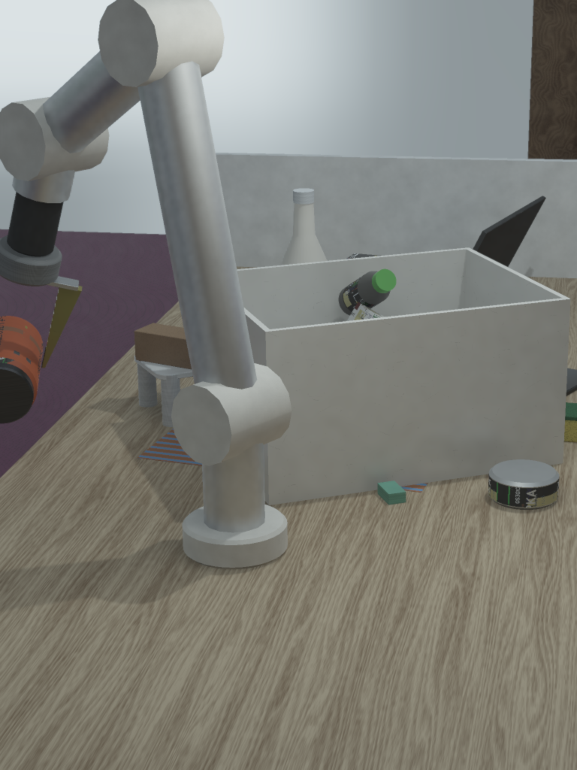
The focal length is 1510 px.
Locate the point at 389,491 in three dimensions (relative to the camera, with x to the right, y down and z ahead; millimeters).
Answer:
(123, 129, 1843)

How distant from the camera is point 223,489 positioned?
1.668 m

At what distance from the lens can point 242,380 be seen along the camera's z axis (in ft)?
5.379

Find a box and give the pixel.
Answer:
(162, 345)

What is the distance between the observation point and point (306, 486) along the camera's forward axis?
1.851 m

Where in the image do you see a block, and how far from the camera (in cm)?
[391, 492], 183.9 cm

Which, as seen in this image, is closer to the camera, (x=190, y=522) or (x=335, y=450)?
(x=190, y=522)

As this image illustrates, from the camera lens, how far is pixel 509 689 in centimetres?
141.8

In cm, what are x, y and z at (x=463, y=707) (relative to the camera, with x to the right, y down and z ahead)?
(16.1, 29.5, 138.9)

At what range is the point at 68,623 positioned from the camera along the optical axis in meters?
1.556

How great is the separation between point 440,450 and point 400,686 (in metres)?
0.520

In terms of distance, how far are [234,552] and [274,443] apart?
0.198m

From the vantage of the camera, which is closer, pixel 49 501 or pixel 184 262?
pixel 184 262

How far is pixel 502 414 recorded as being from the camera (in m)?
1.910

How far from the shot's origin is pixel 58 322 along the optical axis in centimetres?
189.6

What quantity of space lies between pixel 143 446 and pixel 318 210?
1005 mm

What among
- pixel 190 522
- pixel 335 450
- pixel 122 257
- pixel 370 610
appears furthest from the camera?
pixel 122 257

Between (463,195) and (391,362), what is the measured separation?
1091 mm

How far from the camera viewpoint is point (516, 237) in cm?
267.3
